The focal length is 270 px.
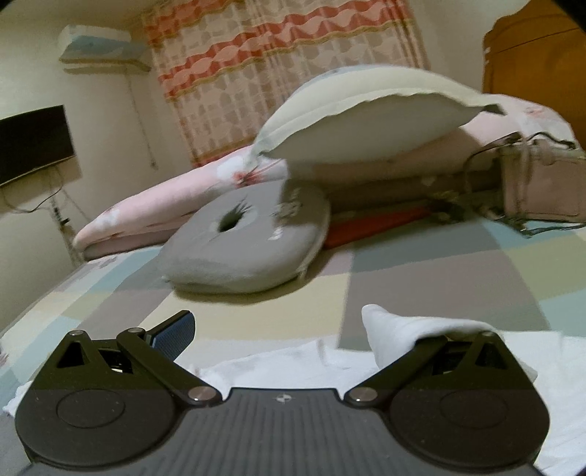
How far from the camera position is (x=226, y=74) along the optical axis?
1.993 meters

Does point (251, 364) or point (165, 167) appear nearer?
point (251, 364)

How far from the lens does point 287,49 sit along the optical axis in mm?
1787

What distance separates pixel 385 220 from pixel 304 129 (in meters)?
0.234

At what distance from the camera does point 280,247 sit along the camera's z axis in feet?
1.316

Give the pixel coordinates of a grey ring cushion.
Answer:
[249, 249]

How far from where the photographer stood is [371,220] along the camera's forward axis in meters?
0.505

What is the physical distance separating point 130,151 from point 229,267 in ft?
7.454

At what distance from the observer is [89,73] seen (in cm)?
152.0

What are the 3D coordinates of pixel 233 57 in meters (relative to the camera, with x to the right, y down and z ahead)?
(-0.425, -1.674, 1.904)

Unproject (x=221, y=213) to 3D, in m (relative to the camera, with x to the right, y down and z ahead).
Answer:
(-0.126, -0.076, 0.543)

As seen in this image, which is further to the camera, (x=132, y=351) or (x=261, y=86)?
(x=261, y=86)

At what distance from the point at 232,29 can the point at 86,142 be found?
61.04 inches

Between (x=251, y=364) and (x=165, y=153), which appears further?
(x=165, y=153)

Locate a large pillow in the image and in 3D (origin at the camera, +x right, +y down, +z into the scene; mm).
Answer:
(366,121), at (126, -195, 366)

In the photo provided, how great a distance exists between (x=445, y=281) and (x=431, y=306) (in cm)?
5.1

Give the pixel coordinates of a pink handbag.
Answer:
(538,182)

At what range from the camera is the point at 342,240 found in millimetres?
473

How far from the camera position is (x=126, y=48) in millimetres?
1699

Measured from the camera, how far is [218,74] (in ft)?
6.589
